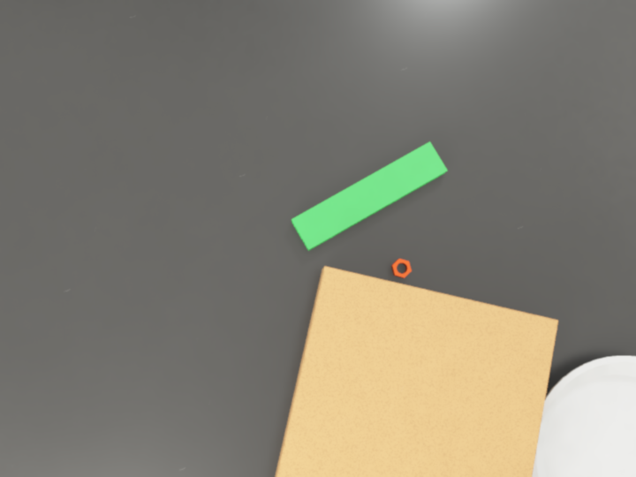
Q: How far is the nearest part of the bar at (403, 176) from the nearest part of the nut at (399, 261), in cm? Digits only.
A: 4.0
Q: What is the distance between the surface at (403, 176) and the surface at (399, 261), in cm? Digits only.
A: 6.5
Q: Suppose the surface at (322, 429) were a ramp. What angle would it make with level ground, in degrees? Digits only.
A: 0
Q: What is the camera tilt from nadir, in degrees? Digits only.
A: 7
